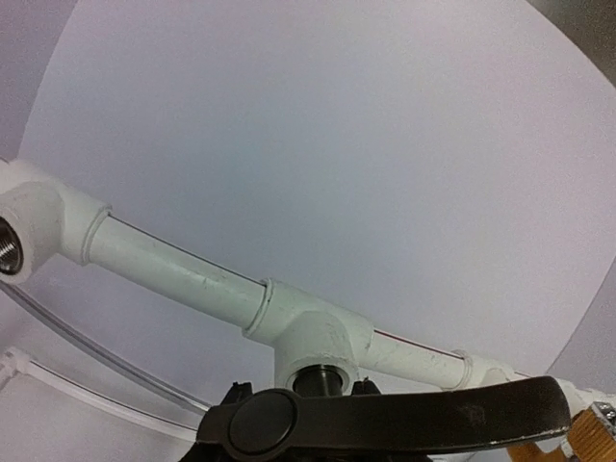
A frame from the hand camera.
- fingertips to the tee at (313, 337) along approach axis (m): 0.044
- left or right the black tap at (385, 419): right
